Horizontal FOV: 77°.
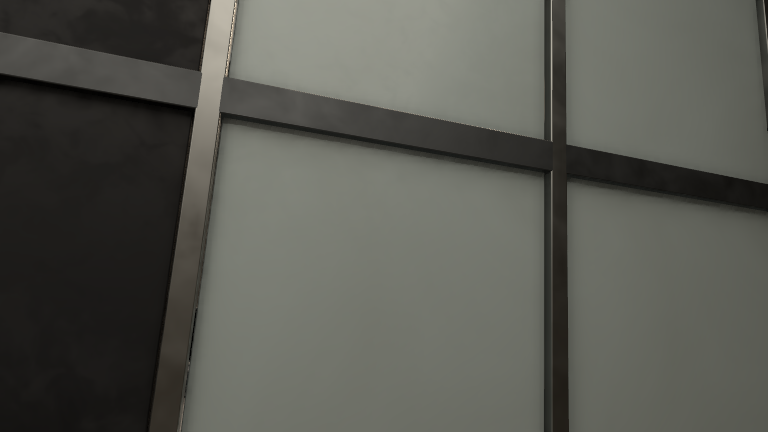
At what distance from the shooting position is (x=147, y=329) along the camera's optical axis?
436mm

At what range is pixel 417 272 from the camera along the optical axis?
0.528 metres

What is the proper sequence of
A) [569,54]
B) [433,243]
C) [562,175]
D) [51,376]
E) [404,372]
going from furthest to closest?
[569,54]
[562,175]
[433,243]
[404,372]
[51,376]

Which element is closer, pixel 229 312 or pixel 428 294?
pixel 229 312

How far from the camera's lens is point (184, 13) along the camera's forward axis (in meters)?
0.491

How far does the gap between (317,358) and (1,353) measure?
0.265 meters

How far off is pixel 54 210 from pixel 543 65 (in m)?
0.574

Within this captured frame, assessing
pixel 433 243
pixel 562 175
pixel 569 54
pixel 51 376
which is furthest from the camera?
pixel 569 54

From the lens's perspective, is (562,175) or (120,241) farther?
(562,175)

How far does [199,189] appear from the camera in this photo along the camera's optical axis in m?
0.460

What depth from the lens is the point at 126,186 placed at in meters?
0.449

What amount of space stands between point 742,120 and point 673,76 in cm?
14.3

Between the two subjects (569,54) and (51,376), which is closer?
(51,376)

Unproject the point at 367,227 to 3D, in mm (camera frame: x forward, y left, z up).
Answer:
(518, 18, -12)

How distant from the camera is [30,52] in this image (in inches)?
17.00

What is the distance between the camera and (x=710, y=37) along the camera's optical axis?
746mm

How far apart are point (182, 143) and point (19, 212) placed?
0.483ft

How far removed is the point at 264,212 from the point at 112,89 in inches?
7.04

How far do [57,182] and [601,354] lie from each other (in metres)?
0.613

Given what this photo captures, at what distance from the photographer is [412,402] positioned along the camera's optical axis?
0.503 meters

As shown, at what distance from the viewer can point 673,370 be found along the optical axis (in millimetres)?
620

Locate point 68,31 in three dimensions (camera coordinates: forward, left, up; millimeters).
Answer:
(454, 297, 174)

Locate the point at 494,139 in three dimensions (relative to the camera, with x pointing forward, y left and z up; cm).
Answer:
(57.6, -13.2, 9.2)
